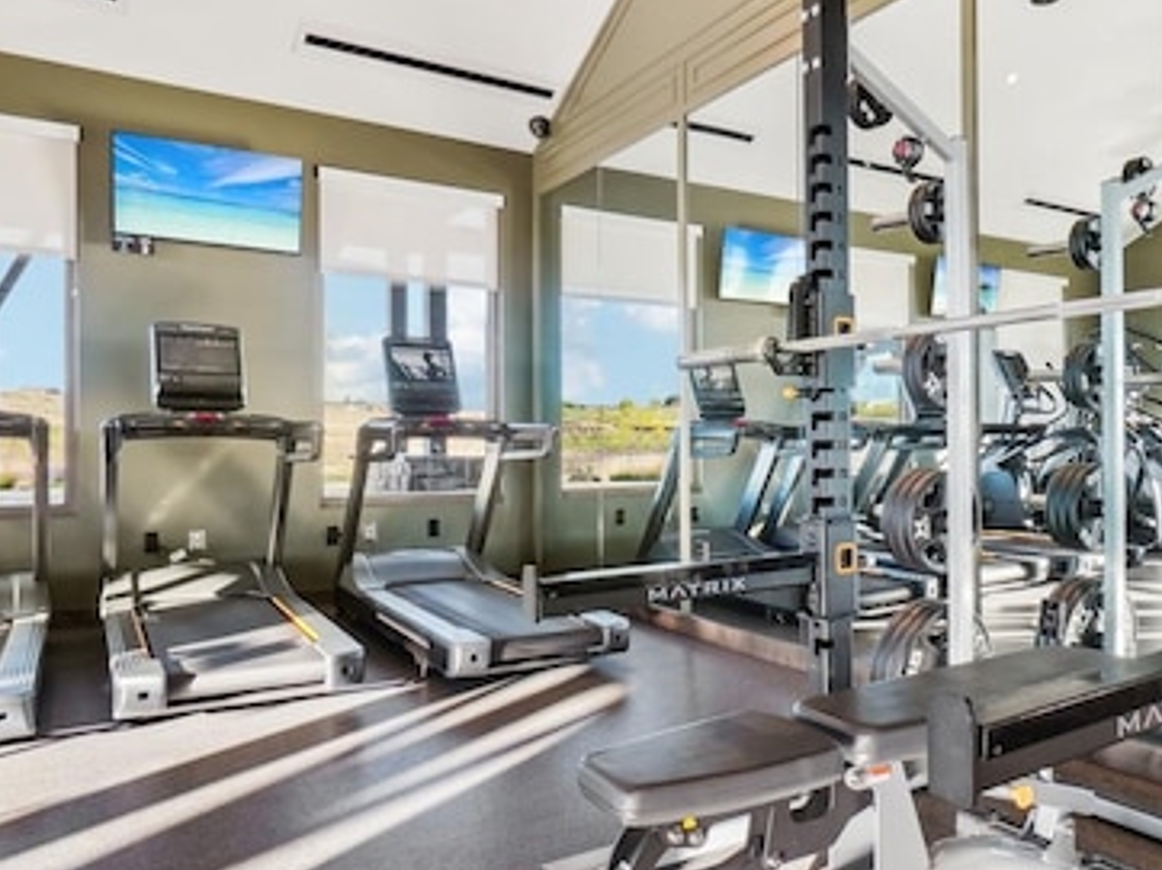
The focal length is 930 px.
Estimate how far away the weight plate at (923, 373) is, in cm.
308.6
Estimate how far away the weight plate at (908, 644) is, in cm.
269.1
